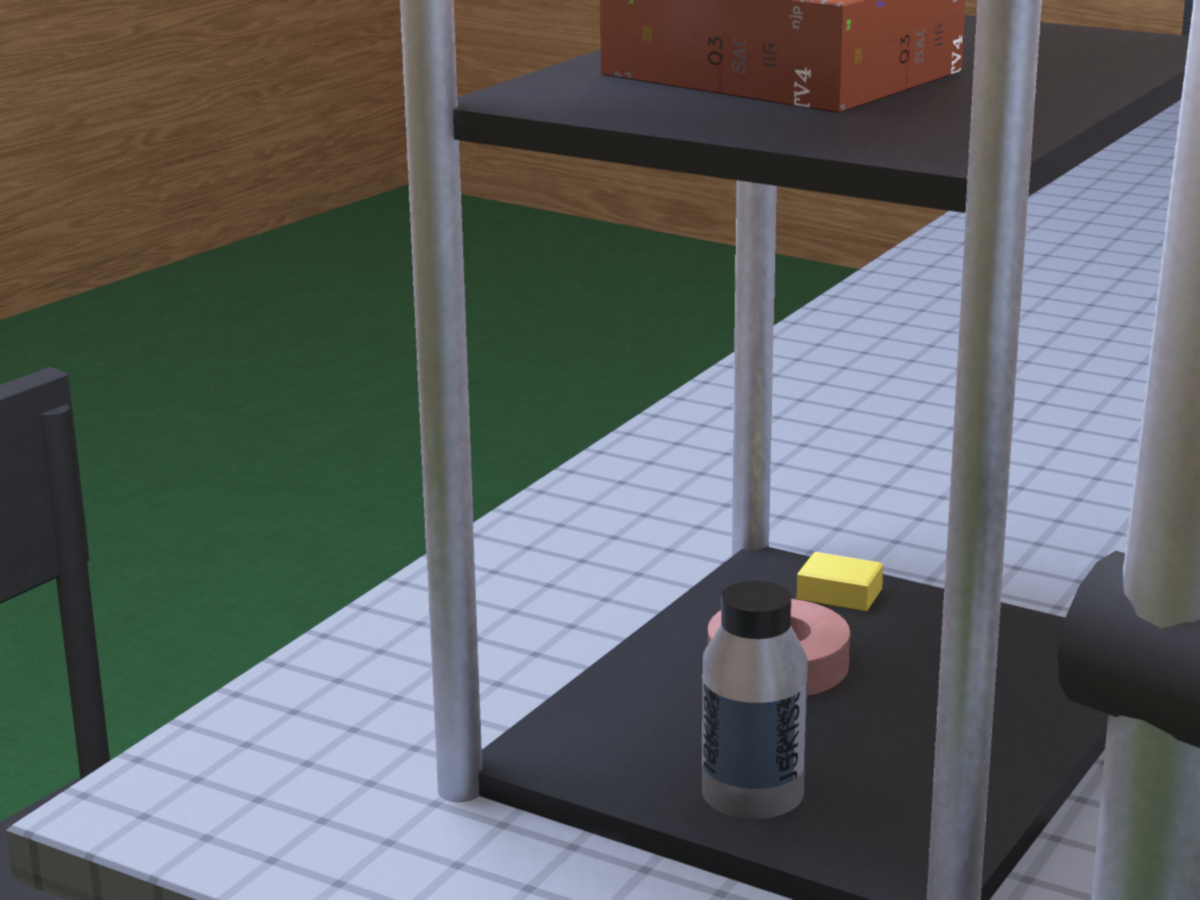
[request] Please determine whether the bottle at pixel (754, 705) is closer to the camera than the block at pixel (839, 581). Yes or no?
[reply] Yes.
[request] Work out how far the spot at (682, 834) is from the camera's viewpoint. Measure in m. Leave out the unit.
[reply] 0.897
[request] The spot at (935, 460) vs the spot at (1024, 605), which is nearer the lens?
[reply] spot at (1024, 605)
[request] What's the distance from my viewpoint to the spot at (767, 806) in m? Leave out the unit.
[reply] 0.906
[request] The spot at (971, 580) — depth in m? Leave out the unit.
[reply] 0.765
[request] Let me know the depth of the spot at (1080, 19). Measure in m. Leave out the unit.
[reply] 4.328
